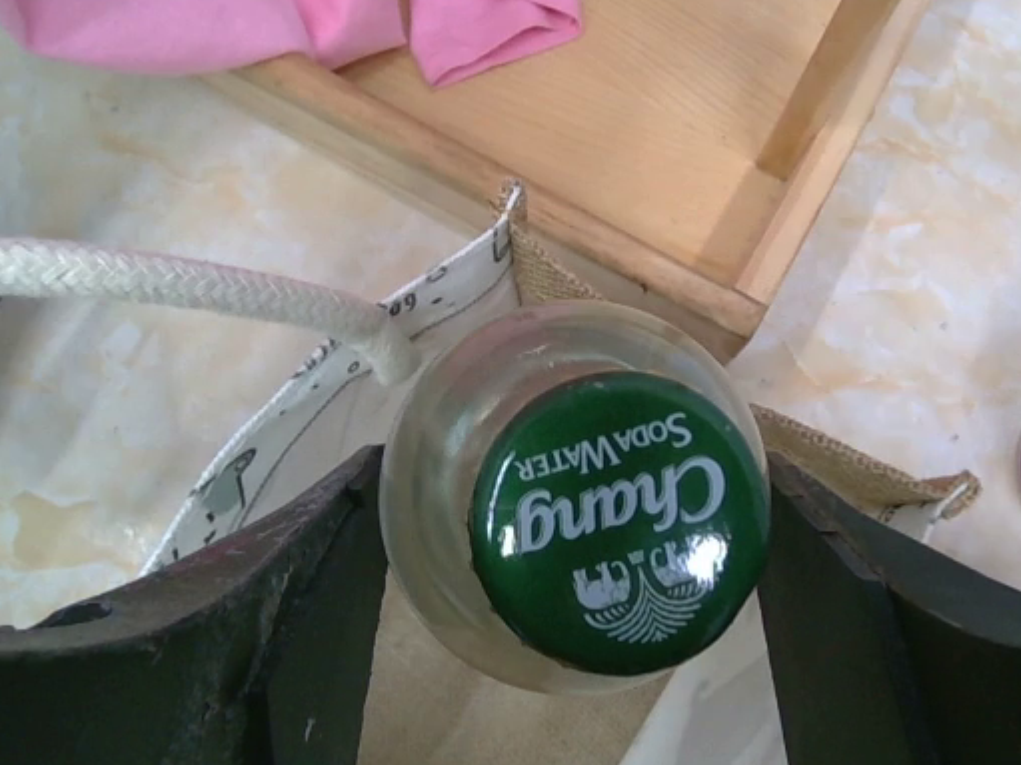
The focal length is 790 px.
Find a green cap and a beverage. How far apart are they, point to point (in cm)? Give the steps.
Green cap: at (622, 498), depth: about 9.3 cm
Beverage: at (576, 494), depth: about 9.2 cm
Offset across the image: about 0.5 cm
Depth offset = 9.3 - 9.2 = 0.1 cm
Distance = sqrt(offset across the image^2 + depth offset^2) = sqrt(0.5^2 + 0.1^2) = 0.5 cm
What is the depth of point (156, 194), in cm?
34.2
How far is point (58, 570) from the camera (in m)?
0.300
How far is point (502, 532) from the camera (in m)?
0.090
